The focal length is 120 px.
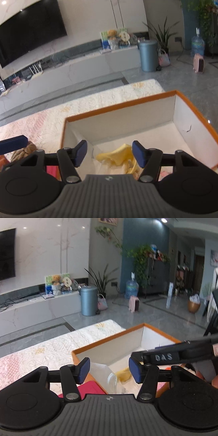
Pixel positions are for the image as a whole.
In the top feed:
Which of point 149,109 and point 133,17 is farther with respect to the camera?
point 133,17

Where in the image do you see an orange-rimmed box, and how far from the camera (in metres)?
(195, 112), 0.214 metres

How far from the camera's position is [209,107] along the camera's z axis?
0.82 m

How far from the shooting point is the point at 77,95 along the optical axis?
1.43 meters

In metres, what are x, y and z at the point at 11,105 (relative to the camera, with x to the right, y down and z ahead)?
(-1.599, -0.075, 1.607)

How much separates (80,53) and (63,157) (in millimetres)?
1836

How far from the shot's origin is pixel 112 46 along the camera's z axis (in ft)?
5.02

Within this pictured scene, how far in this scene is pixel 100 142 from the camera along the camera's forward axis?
1.110ft

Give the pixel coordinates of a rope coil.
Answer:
[26,150]

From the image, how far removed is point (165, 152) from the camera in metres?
0.27

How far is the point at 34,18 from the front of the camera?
1.10 m

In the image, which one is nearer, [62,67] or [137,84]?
[137,84]

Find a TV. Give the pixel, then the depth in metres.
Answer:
(27, 31), 1.184 metres

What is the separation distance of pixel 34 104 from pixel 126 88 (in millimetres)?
1512

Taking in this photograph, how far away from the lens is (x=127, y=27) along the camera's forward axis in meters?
1.51

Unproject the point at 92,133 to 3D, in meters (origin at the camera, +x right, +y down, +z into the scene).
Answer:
(-0.042, 0.064, 0.320)

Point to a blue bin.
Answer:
[148,56]

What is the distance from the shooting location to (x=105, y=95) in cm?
52.1

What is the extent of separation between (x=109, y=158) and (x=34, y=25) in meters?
1.81

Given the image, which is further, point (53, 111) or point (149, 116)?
point (53, 111)

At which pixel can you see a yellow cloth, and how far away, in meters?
(117,155), 0.210 meters

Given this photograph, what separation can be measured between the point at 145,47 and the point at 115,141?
4.368 feet
